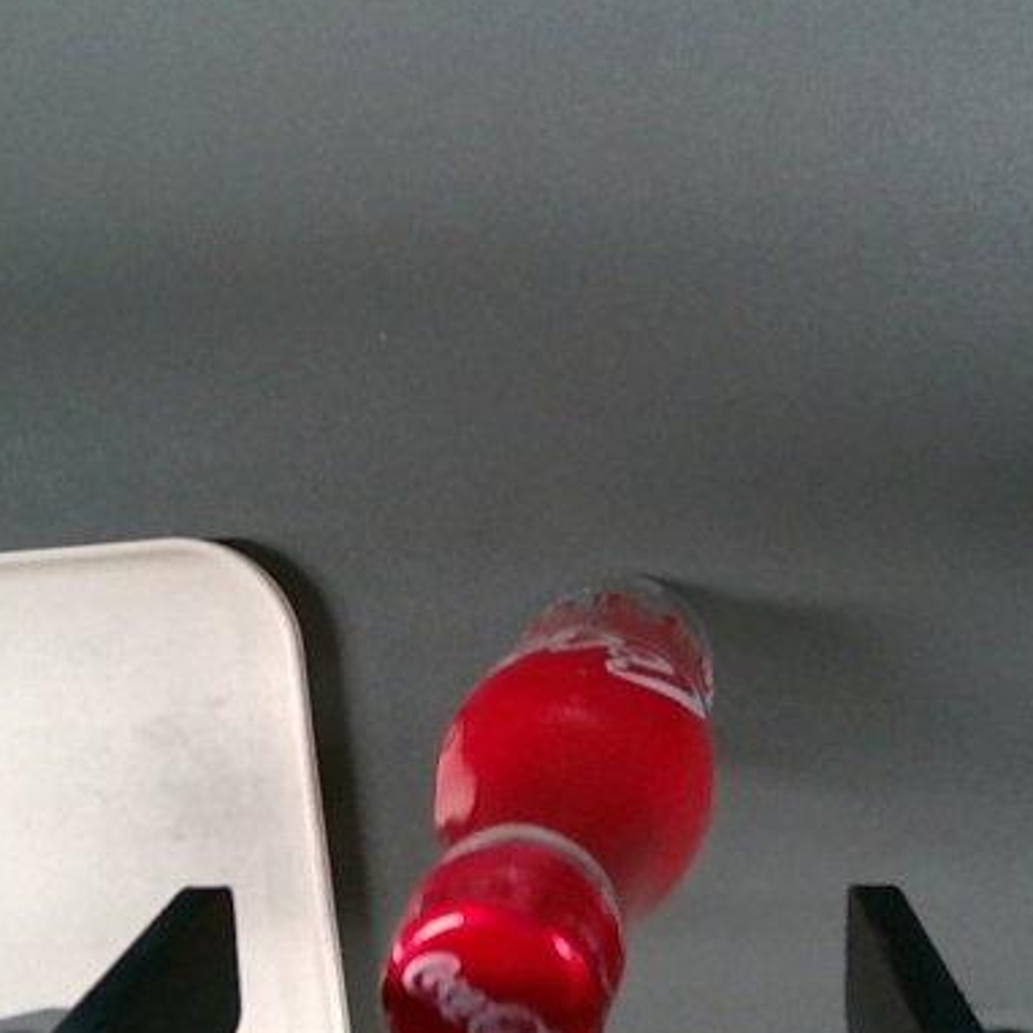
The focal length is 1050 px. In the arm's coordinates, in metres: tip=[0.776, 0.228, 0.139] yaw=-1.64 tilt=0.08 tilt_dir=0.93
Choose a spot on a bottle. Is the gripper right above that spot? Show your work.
Bottle: pixel (578, 774)
Spot straight below the gripper: (529, 908)
Error right in the image ≈ 0.007 m
Error up in the image ≈ 0.020 m
Image right, in the arm's axes = (cos(yaw), sin(yaw)) = (cos(-1.64), sin(-1.64)) = (-0.069, -0.998)
Image up, in the arm's axes = (-sin(yaw), cos(yaw)) = (0.998, -0.069)
Move = error right × image right + error up × image up = 0.007 × (-0.069, -0.998) + 0.020 × (0.998, -0.069) = (0.019, -0.008) m
New position = tip + move = (0.776, 0.228) + (0.019, -0.008) = (0.795, 0.220) m
Distance to move = √(0.019² + (-0.008)²) = 0.021 m
Lined up (within 0.02 m)? 0.021 ≥ 0.02, so no
